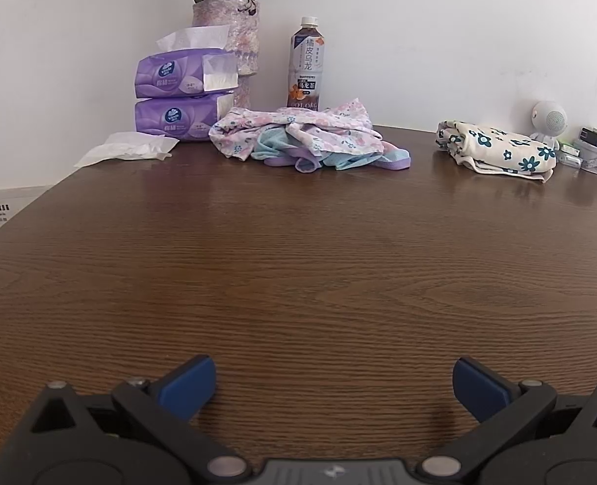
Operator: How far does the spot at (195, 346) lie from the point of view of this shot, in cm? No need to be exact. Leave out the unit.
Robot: 17
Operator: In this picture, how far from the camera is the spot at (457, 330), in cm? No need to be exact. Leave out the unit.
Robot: 18
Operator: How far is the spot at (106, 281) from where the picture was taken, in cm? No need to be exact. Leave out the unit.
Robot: 21
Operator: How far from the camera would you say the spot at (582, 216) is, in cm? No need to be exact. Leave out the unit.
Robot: 36
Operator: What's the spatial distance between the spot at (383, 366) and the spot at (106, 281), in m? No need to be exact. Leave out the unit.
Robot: 0.18
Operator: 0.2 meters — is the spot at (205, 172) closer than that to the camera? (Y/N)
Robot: N.
